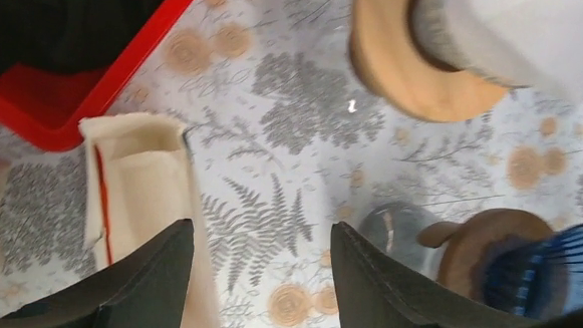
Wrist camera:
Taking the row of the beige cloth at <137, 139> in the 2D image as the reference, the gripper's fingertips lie below it.
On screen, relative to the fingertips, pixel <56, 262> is lower.
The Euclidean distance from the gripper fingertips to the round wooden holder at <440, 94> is 16.5 cm.
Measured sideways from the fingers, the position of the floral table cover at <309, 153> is 3.8 cm to the right.
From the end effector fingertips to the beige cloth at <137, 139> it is 11.4 cm.
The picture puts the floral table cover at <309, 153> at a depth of 39.1 cm.
